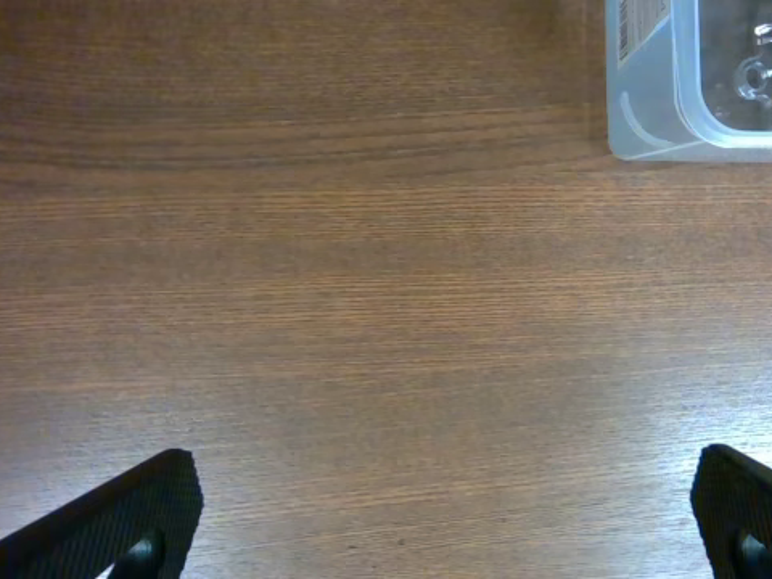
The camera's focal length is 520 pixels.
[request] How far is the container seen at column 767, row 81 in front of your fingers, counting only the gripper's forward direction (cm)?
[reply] 22.9 cm
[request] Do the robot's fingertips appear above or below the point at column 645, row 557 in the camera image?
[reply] above
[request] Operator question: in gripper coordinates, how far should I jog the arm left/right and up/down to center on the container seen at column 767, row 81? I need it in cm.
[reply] right 17.1 cm and up 5.1 cm
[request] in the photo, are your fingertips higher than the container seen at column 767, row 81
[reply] no
